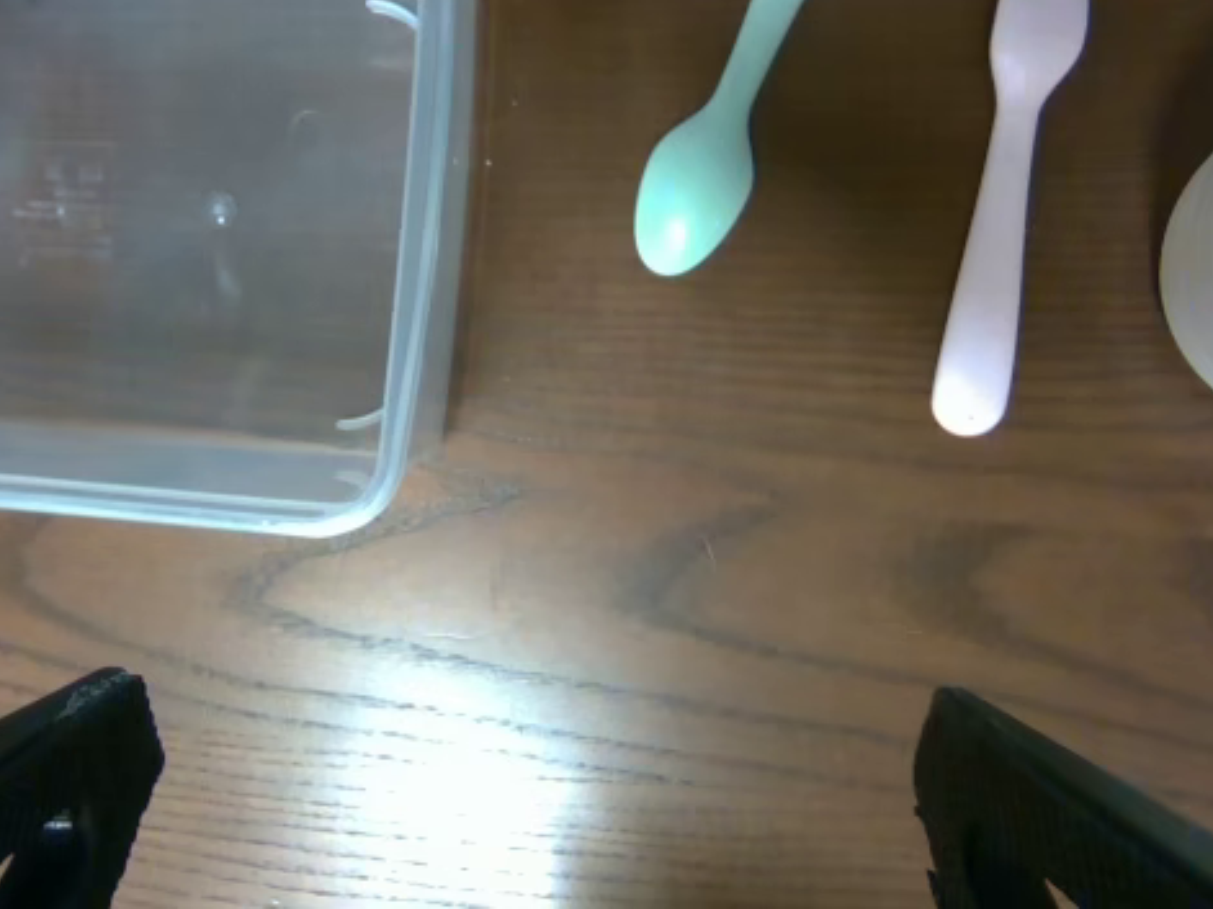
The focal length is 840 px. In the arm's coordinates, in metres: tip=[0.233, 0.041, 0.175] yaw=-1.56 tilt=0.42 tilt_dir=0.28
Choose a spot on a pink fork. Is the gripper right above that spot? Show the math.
Pink fork: pixel (987, 240)
Where the gripper would land: (590, 533)
Offset right in the image ≈ 0.123 m
Offset up in the image ≈ 0.096 m
Image right, in the arm's axes = (cos(yaw), sin(yaw)) = (cos(-1.56), sin(-1.56)) = (0.011, -1.000)
Image up, in the arm's axes = (-sin(yaw), cos(yaw)) = (1.000, 0.011)
Move = offset right × image right + offset up × image up = 0.123 × (0.011, -1.000) + 0.096 × (1.000, 0.011) = (0.097, -0.122) m
Goal = tip + move = (0.233, 0.041) + (0.097, -0.122) = (0.330, -0.081) m
Length of the move = √(0.097² + (-0.122)²) = 0.156 m
Lined up (within 0.02 m)? 0.156 ≥ 0.02, so no
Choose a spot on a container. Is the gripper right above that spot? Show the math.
Container: pixel (94, 240)
Where the gripper would land: (590, 533)
Offset right in the image ≈ -0.178 m
Offset up in the image ≈ 0.101 m
Image right, in the arm's axes = (cos(yaw), sin(yaw)) = (cos(-1.56), sin(-1.56)) = (0.011, -1.000)
Image up, in the arm's axes = (-sin(yaw), cos(yaw)) = (1.000, 0.011)
Move = offset right × image right + offset up × image up = -0.178 × (0.011, -1.000) + 0.101 × (1.000, 0.011) = (0.099, 0.179) m
Goal = tip + move = (0.233, 0.041) + (0.099, 0.179) = (0.332, 0.220) m
Length of the move = √(0.099² + 0.179²) = 0.205 m
Lined up (within 0.02 m)? 0.205 ≥ 0.02, so no
